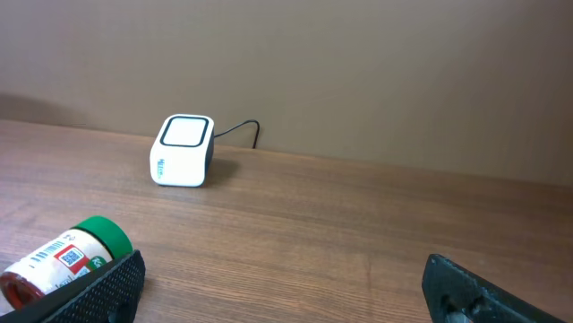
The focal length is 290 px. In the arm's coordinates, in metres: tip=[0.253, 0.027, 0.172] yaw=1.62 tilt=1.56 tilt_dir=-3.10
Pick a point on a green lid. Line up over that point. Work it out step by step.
Green lid: pixel (98, 225)
Spot straight below the gripper: below the image
Error right in the image: about -0.175 m
Error up in the image: about 0.160 m
Image right, in the arm's axes = (cos(yaw), sin(yaw)) = (cos(1.62), sin(1.62)) = (-0.049, 0.999)
Image up, in the arm's axes = (-sin(yaw), cos(yaw)) = (-0.999, -0.049)
Move = error right * image right + error up * image up = -0.175 * (-0.049, 0.999) + 0.160 * (-0.999, -0.049) = (-0.151, -0.183) m
Goal = tip + move = (0.253, 0.027) + (-0.151, -0.183) = (0.102, -0.156) m
Length of the move = sqrt((-0.151)^2 + (-0.183)^2) = 0.237 m
Lined up to begin with (within 0.02 m)? 0.237 >= 0.02, so no
